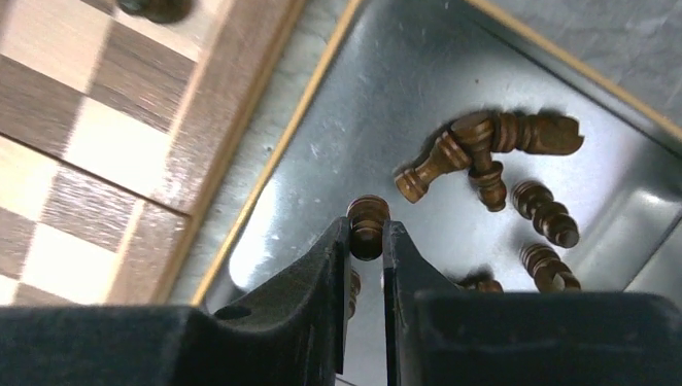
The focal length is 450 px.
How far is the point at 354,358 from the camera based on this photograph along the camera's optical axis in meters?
0.23

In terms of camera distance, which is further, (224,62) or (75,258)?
(75,258)

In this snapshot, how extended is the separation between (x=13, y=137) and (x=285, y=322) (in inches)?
6.42

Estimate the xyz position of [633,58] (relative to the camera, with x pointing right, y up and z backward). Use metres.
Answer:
(0.126, 0.058, -0.178)

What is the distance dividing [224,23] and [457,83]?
9.3 centimetres

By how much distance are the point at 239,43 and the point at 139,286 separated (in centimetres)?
10.9

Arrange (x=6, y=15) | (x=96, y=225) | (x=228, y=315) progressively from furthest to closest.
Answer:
(x=96, y=225) > (x=6, y=15) > (x=228, y=315)

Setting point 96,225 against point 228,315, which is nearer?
point 228,315

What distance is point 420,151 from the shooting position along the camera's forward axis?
19.3 cm

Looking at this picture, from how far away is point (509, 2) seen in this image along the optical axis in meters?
0.17

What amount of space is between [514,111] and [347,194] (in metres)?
0.08

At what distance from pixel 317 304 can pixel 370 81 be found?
122 millimetres

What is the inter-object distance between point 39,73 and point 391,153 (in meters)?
0.13

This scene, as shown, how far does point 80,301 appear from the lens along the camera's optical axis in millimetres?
201

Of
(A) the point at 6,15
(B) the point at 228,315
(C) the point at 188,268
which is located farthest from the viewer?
(C) the point at 188,268

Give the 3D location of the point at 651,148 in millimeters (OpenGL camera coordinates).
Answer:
(141, 20, -188)

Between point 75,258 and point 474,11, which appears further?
point 75,258

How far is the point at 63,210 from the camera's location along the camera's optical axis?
186mm

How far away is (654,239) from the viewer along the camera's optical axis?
7.99 inches

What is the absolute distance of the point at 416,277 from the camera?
9.3 centimetres

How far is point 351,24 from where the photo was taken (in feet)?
0.58

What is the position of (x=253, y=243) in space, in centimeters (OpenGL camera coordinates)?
(-3.9, -2.3, -21.2)

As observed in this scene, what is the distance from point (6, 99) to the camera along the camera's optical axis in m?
0.17
